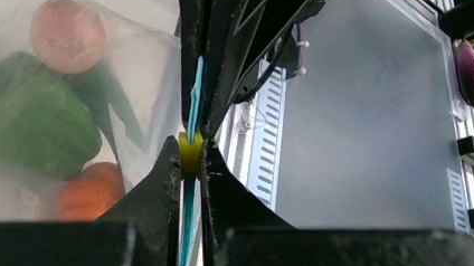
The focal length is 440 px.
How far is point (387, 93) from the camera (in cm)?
66.1
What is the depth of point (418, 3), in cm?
86.0
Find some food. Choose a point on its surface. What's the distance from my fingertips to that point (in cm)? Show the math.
Where the fingertips would meet: pixel (191, 147), depth ~ 14.9 cm
Food: pixel (22, 114), depth ~ 34.3 cm
Forward = object depth - fingertip depth = 34.3 - 14.9 = 19.4 cm
Right of the fingertips ~ -13.5 cm
Down from the fingertips ~ -0.2 cm
Straight-line distance = sqrt(forward**2 + right**2 + down**2) = sqrt(19.4**2 + (-13.5)**2 + (-0.2)**2) = 23.6 cm
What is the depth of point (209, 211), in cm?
8.7
